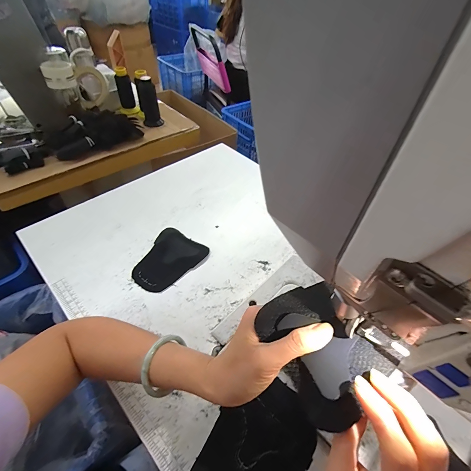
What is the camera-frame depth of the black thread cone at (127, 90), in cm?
77.3
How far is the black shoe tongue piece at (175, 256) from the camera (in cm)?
48.0
